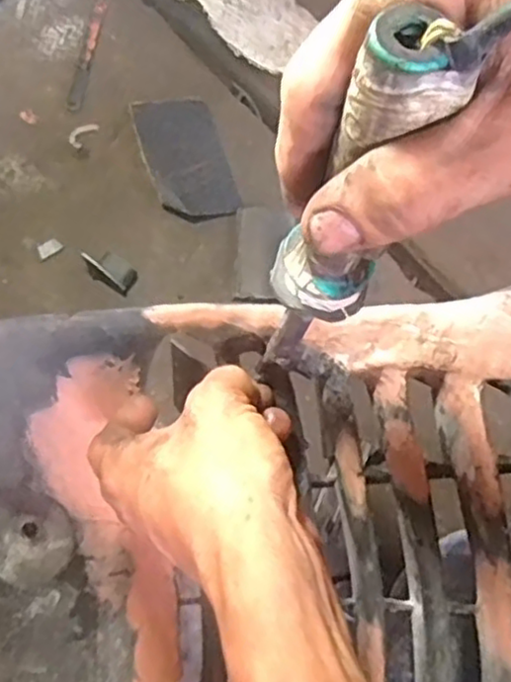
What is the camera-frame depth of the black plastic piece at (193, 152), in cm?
57.9
